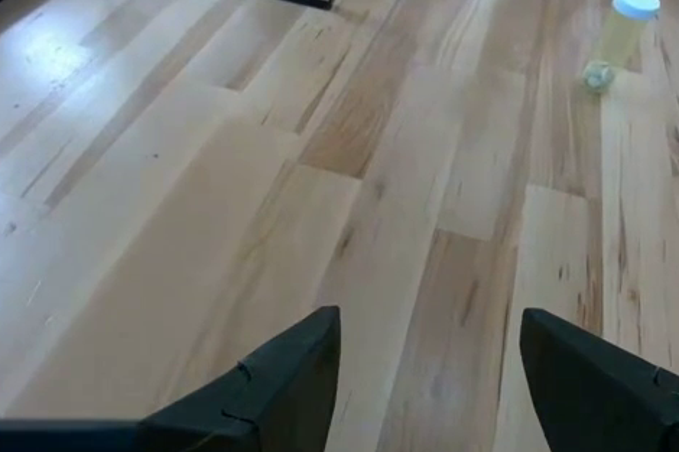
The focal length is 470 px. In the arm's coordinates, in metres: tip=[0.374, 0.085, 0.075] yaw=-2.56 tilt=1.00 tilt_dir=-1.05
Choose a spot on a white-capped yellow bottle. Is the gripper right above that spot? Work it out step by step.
White-capped yellow bottle: at (627, 15)
Spot straight below the gripper: (402, 437)
Offset right in the image ≈ 0.129 m
Offset up in the image ≈ 0.227 m
Image right, in the arm's axes = (cos(yaw), sin(yaw)) = (cos(-2.56), sin(-2.56)) = (-0.836, -0.549)
Image up, in the arm's axes = (-sin(yaw), cos(yaw)) = (0.549, -0.836)
Move = offset right * image right + offset up * image up = 0.129 * (-0.836, -0.549) + 0.227 * (0.549, -0.836) = (0.017, -0.261) m
Target = tip + move = (0.374, 0.085) + (0.017, -0.261) = (0.391, -0.176) m
Distance to move = sqrt(0.017^2 + (-0.261)^2) = 0.262 m
Lined up (within 0.02 m)? 0.262 >= 0.02, so no
